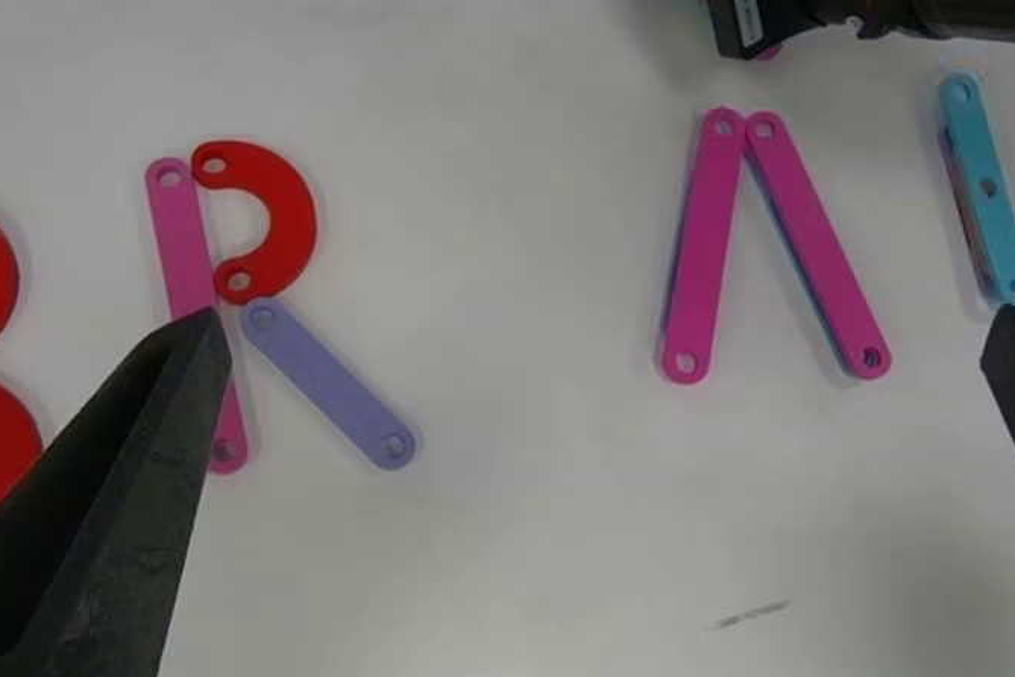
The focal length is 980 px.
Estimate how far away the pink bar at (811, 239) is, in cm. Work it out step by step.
True size ≈ 13.3 cm
Edge pixels: (754, 113), (875, 376)
Apparent size = √((875 - 754)² + (376 - 113)²) = 289 px
Distance from the camera = focal length × true size / apparent size = 980 × 13.3 / 289 = 45.1 cm
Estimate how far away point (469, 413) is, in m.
0.396
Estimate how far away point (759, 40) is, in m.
0.399
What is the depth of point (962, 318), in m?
0.454
